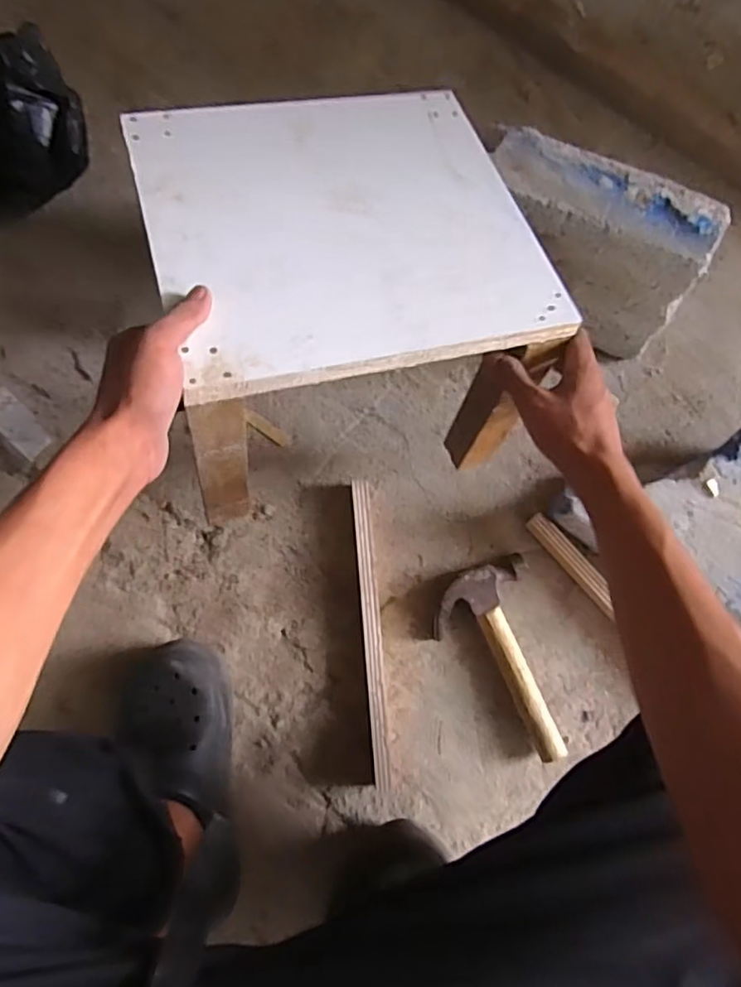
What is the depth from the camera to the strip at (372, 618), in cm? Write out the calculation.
Opposite edges: (360, 480), (384, 794)
Real size across the view ~ 34.5 cm
Apparent size = sqrt((384 - 360)**2 + (794 - 480)**2) = 315 px
Focal length ~ 600 px
Depth = focal length * real size / apparent size = 600 * 34.5 / 315 = 65.7 cm
